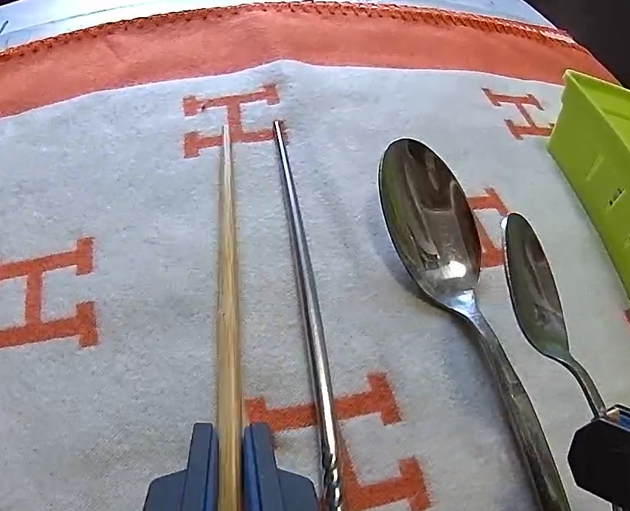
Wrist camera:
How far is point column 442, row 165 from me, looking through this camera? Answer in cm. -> 16.7
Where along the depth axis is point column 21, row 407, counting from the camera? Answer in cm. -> 11.3
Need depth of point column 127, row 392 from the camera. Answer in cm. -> 12.3
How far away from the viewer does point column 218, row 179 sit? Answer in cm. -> 17.7
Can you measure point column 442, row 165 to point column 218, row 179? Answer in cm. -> 8.7
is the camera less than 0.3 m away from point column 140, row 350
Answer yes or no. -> Yes.
